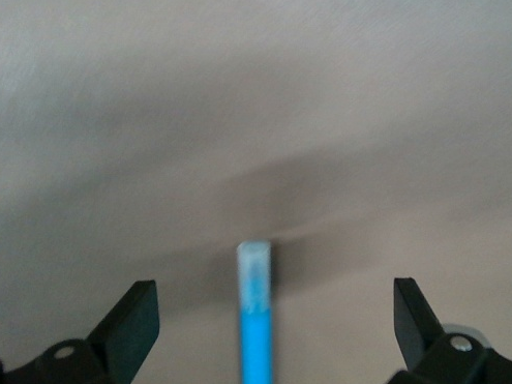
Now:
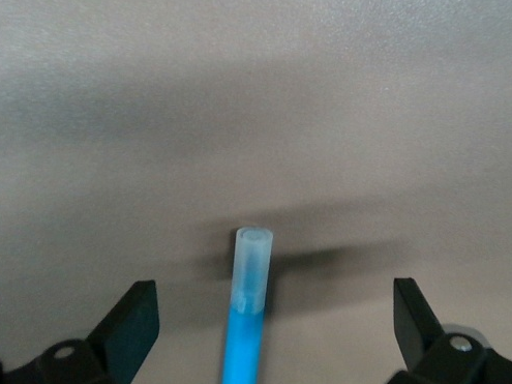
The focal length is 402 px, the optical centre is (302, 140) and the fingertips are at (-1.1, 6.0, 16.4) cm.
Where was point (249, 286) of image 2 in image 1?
[255, 291]
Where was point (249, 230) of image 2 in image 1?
[250, 243]
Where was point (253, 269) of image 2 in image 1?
[257, 278]
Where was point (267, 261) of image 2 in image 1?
[267, 268]
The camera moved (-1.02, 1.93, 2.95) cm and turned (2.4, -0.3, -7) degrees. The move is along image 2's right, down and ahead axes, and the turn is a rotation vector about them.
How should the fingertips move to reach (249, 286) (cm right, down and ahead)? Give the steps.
Match in image 1: (255, 291)
Lens distortion: small
With the camera's turn undone = (255, 291) rotated by (-2.4, 0.3, 7) degrees = (237, 303)
Disparity in y = 303 - 286 = 17 px
Pixels from centre = 303 - 140 = 163 px
Depth = (focal length × move down - pixels from centre × move ahead) / disparity = (402 × 1.93 - 163 × 2.95) / 17 = (775.86 - 480.85) / 17 = 295.01 / 17 = 17.4 cm
Right of the camera = (x - centre x) × depth / focal length = (249 - 302) × 17.4 / 402 = -2.3 cm
Down from the camera = (y - centre y) × depth / focal length = (286 - 140) × 17.4 / 402 = 6.3 cm
From the fingertips = (right, down, depth) - fingertips = (-2.3, 6.3, 17.4) - (-1.1, 6.0, 16.4) = (-1.2, 0.3, 1.0) cm
If I closed now, would that point be between the fingertips? maybe
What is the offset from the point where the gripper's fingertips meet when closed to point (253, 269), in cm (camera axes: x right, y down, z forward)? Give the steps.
Match in image 1: (257, 278)
Lens distortion: small
With the camera's turn undone = (257, 278) rotated by (-2.4, 0.3, 7) degrees = (241, 290)
Disparity in y = 290 - 269 = 21 px
Pixels from centre = 290 - 140 = 150 px
Depth = (focal length × move down - pixels from centre × move ahead) / disparity = (402 × 1.93 - 150 × 2.95) / 21 = (775.86 - 442.5) / 21 = 333.36 / 21 = 15.9 cm
Right of the camera = (x - centre x) × depth / focal length = (253 - 302) × 15.9 / 402 = -1.9 cm
Down from the camera = (y - centre y) × depth / focal length = (269 - 140) × 15.9 / 402 = 5.1 cm
From the fingertips = (right, down, depth) - fingertips = (-1.9, 5.1, 15.9) - (-1.1, 6.0, 16.4) = (-0.8, -0.9, -0.5) cm
If I closed now, would that point be between the fingertips? yes
